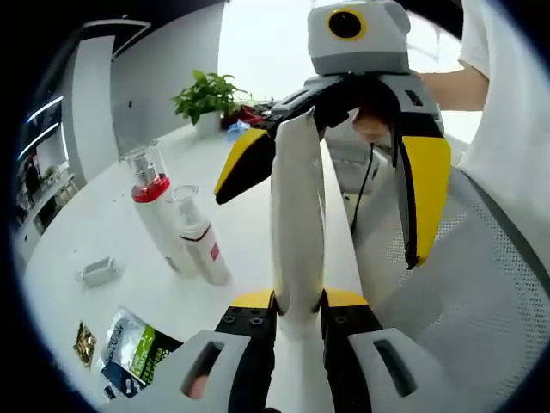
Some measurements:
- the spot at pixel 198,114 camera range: 69 cm
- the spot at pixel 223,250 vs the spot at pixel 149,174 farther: The spot at pixel 223,250
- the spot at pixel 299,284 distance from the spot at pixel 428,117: 11 cm
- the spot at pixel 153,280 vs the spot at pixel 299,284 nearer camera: The spot at pixel 299,284
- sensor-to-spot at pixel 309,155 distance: 7 cm
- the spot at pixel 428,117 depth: 6 cm
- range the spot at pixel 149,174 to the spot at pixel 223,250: 15 cm
